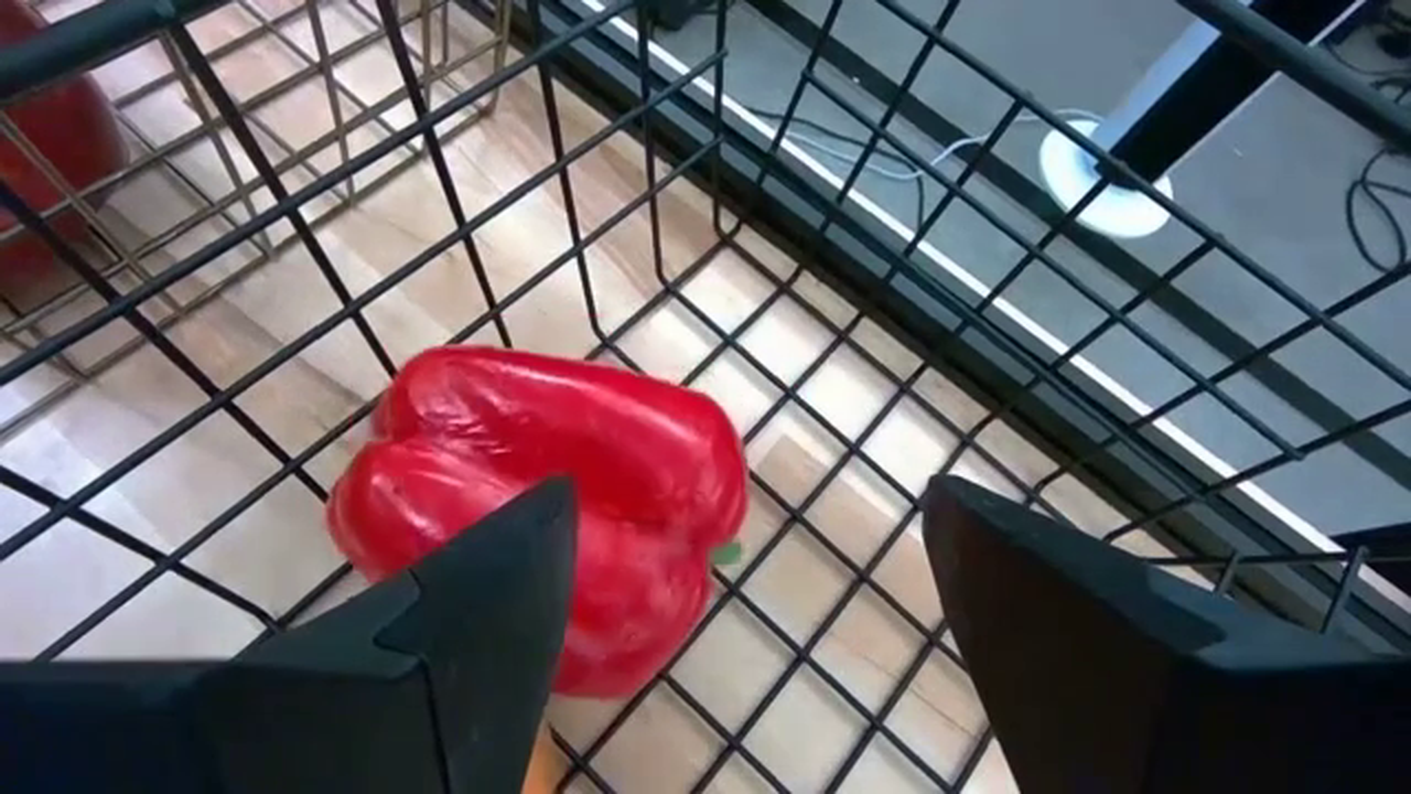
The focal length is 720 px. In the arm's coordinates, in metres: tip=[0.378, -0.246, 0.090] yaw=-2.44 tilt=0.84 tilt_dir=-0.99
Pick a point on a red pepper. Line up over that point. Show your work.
Red pepper: at (629, 475)
Where the gripper would land: (726, 577)
Offset right in the image ≈ -0.020 m
Offset up in the image ≈ 0.015 m
Image right, in the arm's axes = (cos(yaw), sin(yaw)) = (cos(-2.44), sin(-2.44)) = (-0.764, -0.645)
Image up, in the arm's axes = (-sin(yaw), cos(yaw)) = (0.645, -0.764)
Move = offset right × image right + offset up × image up = -0.020 × (-0.764, -0.645) + 0.015 × (0.645, -0.764) = (0.025, 0.001) m
Goal = tip + move = (0.378, -0.246) + (0.025, 0.001) = (0.403, -0.245) m
Length of the move = √(0.025² + 0.001²) = 0.025 m
Lined up before moving (within 0.02 m)? 0.025 ≥ 0.02, so no
